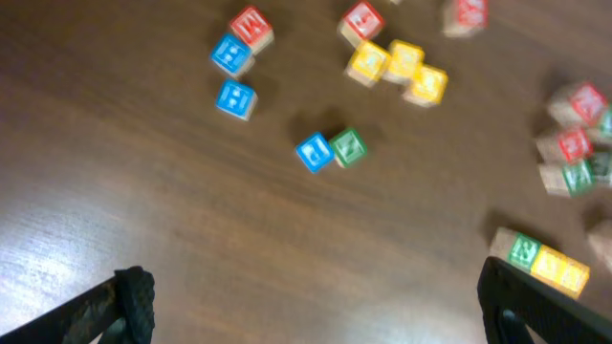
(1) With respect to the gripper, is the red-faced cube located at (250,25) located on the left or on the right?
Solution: Left
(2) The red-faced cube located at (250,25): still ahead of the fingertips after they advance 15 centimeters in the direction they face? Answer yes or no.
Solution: Yes
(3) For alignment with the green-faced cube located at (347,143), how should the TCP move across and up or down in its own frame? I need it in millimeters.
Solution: Right 42 millimeters and down 41 millimeters
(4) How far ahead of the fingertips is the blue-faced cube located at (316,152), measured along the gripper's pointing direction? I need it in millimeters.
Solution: Roughly 224 millimeters
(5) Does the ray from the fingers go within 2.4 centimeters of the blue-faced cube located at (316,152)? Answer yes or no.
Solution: No
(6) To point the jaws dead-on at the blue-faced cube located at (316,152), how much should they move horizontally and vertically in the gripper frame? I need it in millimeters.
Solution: Right 10 millimeters and down 49 millimeters
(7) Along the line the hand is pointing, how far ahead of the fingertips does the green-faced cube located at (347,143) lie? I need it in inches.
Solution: Roughly 9.0 inches
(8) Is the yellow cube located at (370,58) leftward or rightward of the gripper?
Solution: Right
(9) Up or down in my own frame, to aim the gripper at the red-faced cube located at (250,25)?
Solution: Up
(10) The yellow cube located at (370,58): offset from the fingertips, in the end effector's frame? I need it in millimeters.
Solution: Right 65 millimeters, up 38 millimeters and forward 263 millimeters
